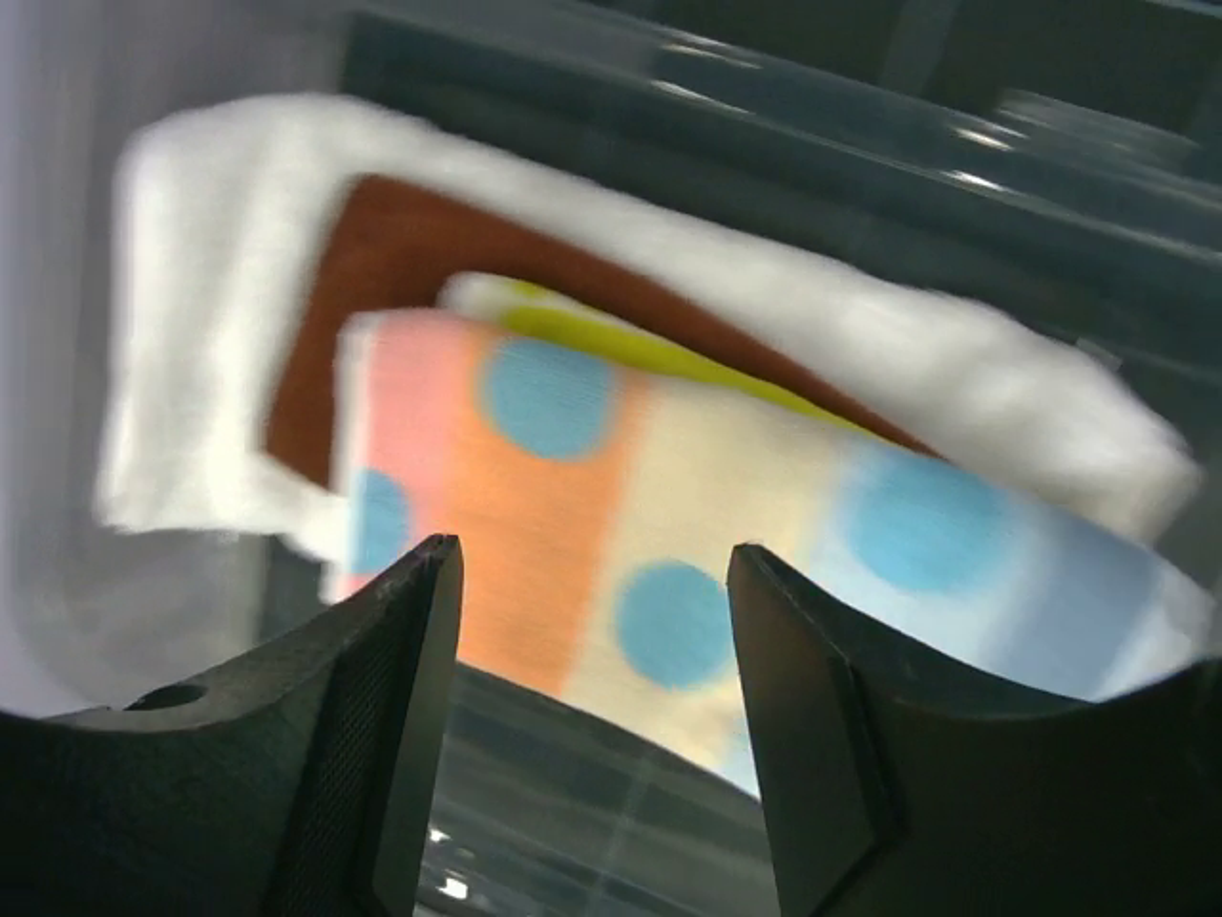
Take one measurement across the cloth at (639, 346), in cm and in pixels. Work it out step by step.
Real size: about 13.0 cm
Opposite edges: (447, 284), (809, 401)
Size in pixels = sqrt((809 - 447)^2 + (401 - 284)^2) = 380 px
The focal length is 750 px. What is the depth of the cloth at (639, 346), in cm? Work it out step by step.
Depth = focal length * real size / size in pixels = 750 * 13.0 / 380 = 25.7 cm
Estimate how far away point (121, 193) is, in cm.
26.5
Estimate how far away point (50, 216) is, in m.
0.256
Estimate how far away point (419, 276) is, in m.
0.271
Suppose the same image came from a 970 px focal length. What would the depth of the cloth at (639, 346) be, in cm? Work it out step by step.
Depth = focal length * real size / size in pixels = 970 * 13.0 / 380 = 33.2 cm
